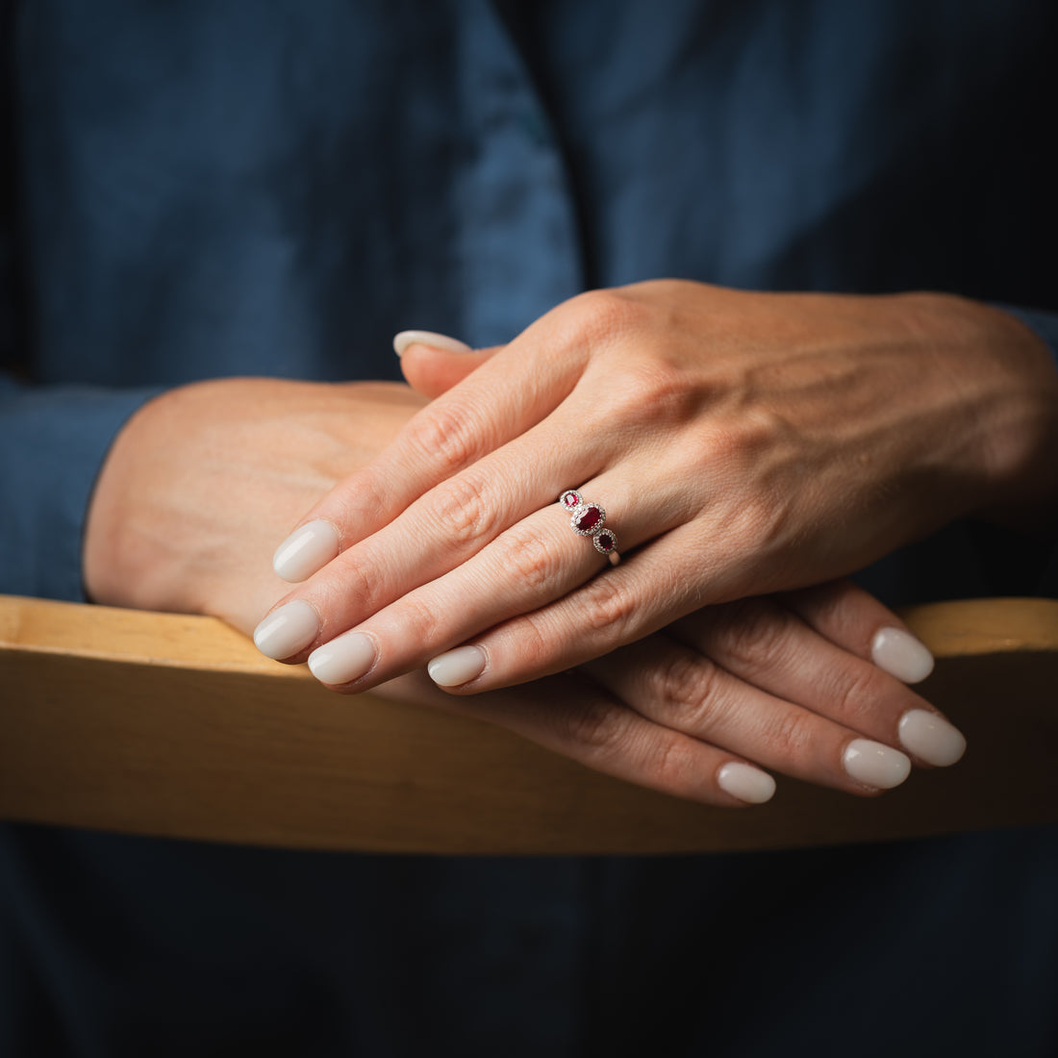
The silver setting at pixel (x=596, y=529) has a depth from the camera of 22.9 centimetres.
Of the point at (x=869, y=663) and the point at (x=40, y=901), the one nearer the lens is the point at (x=869, y=663).
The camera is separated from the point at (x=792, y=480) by 25.1 centimetres.
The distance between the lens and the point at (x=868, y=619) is 24.7 centimetres.
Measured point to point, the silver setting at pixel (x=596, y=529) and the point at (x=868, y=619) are 6.6 centimetres apart.
